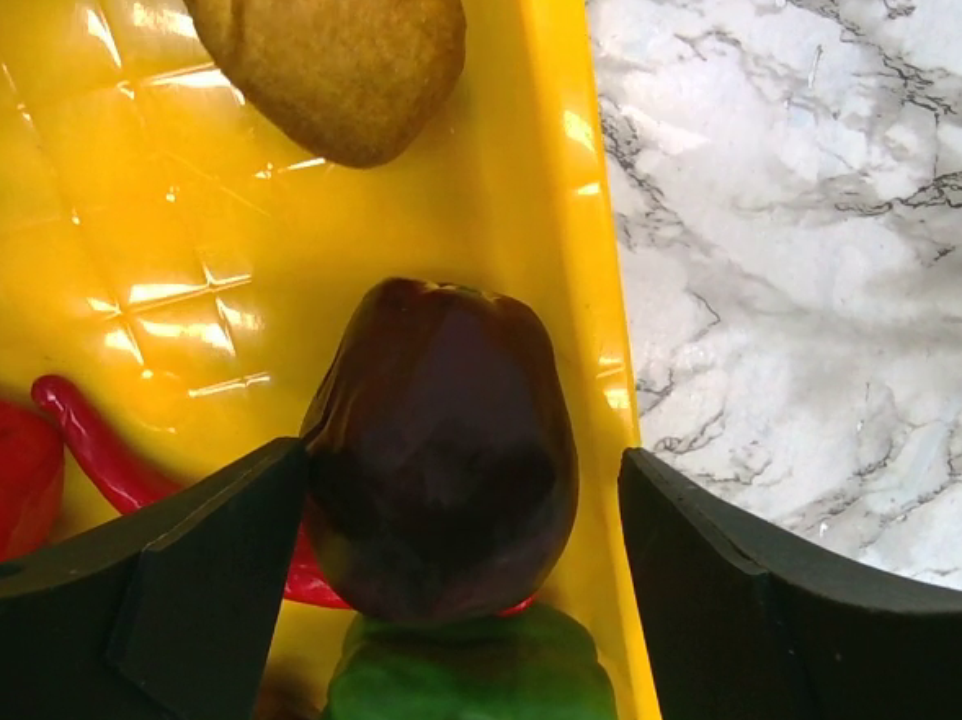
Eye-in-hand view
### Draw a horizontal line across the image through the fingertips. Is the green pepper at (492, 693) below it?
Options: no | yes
yes

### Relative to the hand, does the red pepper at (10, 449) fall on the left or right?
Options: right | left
left

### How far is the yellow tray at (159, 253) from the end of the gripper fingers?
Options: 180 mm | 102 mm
102 mm

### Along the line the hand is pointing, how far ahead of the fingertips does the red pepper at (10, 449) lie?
11 mm.

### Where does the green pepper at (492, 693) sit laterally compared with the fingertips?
Right 9 mm.

